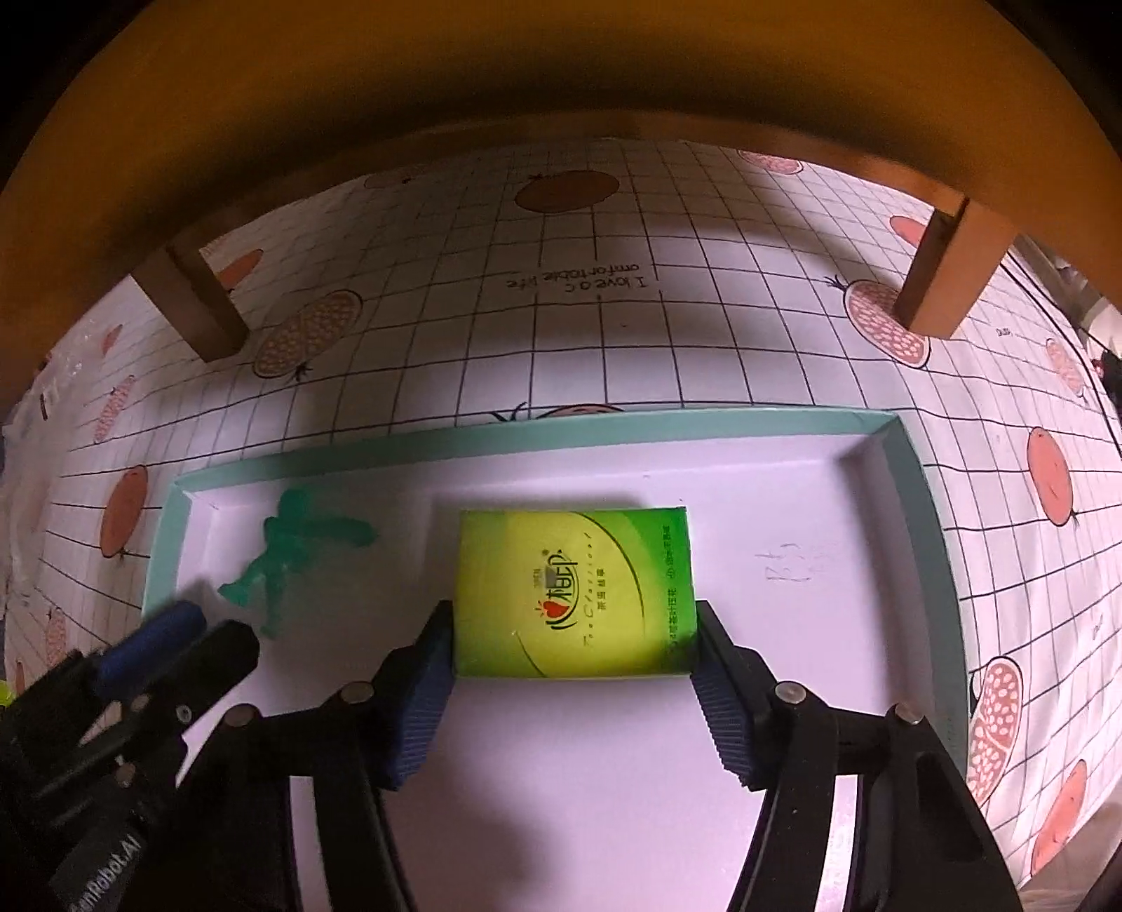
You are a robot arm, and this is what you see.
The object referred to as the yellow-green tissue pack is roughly 62 mm long.
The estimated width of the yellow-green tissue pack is 43 mm.
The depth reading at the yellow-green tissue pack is 108 mm.
